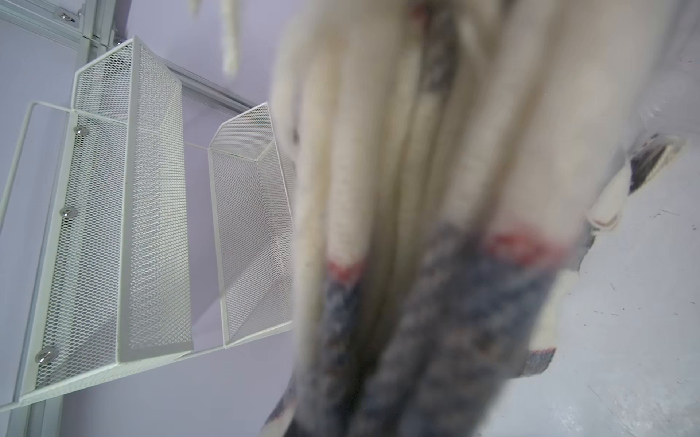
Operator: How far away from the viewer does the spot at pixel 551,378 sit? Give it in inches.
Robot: Roughly 11.1 inches from the viewpoint.
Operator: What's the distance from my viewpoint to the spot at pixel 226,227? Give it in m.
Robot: That's 0.397 meters.
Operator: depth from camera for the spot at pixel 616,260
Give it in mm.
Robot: Looks like 257 millimeters.
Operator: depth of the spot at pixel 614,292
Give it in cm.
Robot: 25.5 centimeters, roughly.
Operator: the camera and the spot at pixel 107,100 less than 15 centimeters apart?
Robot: no
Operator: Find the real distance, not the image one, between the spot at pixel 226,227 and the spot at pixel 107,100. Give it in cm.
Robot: Around 21.0 centimeters, point to point.
